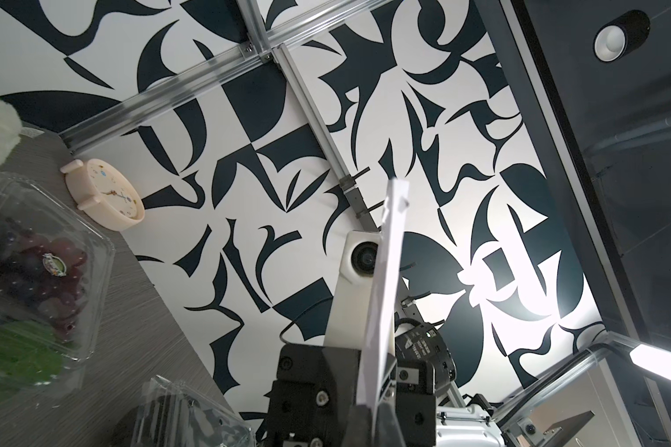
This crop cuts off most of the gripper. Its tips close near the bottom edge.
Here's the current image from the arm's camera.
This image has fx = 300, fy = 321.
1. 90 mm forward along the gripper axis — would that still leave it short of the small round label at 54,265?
yes
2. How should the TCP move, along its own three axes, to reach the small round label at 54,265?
318 mm left, then 57 mm down, then 202 mm forward
